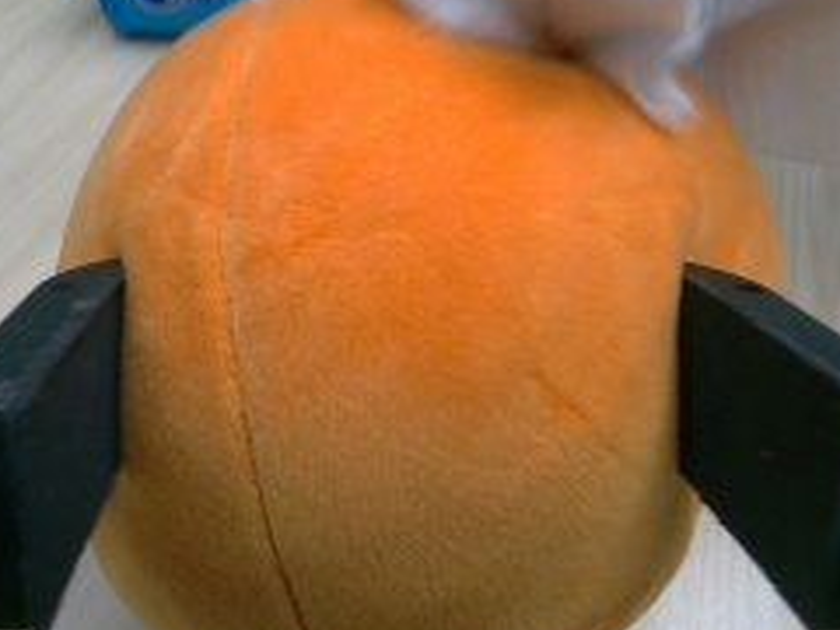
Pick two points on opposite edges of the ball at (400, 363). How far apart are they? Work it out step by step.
Physical span ≈ 7.7 cm
Edge pixels: (64, 241), (673, 462)
Apparent span = √((673 − 64)² + (462 − 241)²) = 648 px
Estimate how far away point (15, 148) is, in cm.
26.6
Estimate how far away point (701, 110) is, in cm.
11.2
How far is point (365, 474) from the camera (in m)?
0.07
